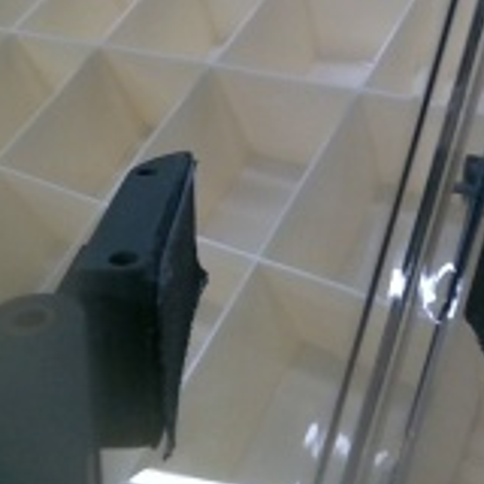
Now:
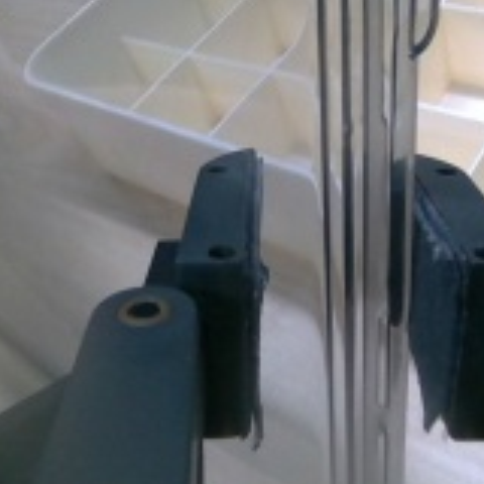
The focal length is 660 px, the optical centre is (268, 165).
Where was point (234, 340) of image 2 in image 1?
on the gripper
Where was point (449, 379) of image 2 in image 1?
on the gripper
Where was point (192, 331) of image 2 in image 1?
on the gripper
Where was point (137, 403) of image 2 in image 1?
on the gripper
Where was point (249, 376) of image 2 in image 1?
on the gripper
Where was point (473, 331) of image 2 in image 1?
on the gripper
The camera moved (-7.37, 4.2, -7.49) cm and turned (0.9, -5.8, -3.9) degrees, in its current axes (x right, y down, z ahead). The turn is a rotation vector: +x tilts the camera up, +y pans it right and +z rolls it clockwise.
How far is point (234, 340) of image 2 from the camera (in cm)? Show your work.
Match in image 1: it moves with the camera, so can't triangulate
Depth by eye ≈ 7.7 cm
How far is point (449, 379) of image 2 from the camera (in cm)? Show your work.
Match in image 1: it moves with the camera, so can't triangulate
Depth by eye ≈ 7.7 cm
